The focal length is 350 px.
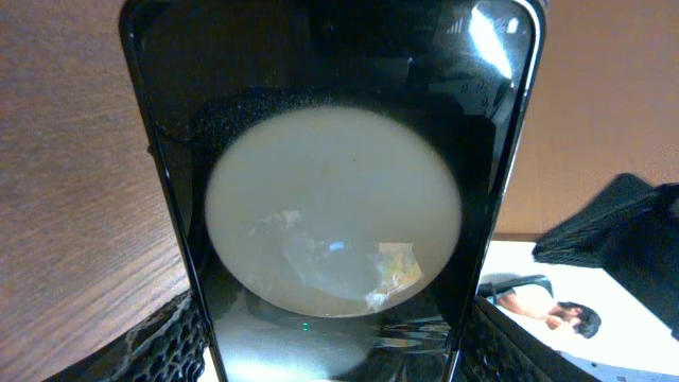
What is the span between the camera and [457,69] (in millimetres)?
62

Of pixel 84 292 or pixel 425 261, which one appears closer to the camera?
pixel 425 261

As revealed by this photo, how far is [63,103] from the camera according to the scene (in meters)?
0.14

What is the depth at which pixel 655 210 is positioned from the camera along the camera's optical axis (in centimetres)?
20.0

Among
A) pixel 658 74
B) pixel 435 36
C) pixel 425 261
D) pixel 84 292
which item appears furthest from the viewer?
pixel 658 74

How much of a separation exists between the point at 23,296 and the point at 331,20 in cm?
14.9

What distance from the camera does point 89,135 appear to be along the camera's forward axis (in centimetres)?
14.9

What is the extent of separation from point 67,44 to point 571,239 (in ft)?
0.89

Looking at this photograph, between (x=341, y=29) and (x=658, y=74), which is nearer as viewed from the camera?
(x=341, y=29)

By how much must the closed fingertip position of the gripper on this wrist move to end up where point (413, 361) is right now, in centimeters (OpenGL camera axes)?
(2.2, -1.6, -0.5)

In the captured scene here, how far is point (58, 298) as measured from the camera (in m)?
0.13

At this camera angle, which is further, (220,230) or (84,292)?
(84,292)

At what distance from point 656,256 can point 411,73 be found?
23.0 cm

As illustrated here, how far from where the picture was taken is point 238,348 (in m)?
0.10

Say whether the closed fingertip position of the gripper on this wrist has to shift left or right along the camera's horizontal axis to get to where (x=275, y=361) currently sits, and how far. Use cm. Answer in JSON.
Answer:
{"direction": "left", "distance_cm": 1.8}

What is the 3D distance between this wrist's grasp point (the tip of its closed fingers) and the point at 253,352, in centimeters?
2.6

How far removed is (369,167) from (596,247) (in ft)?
0.68

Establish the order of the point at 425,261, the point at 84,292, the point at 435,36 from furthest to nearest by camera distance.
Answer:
the point at 84,292
the point at 425,261
the point at 435,36

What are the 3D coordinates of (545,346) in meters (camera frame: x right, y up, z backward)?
(0.041, -0.031, -0.067)

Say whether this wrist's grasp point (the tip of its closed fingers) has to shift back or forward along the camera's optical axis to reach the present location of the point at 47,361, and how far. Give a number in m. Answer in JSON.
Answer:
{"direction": "forward", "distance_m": 0.035}

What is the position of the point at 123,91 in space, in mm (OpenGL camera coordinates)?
(-104, 48, -164)

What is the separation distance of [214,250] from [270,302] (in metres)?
0.02

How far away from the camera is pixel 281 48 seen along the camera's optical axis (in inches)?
2.49

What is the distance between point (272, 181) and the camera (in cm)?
7.5

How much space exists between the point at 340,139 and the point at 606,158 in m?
0.92

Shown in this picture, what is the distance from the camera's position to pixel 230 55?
0.210 ft

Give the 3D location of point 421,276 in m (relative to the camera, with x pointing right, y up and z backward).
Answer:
(0.020, -0.021, -0.084)
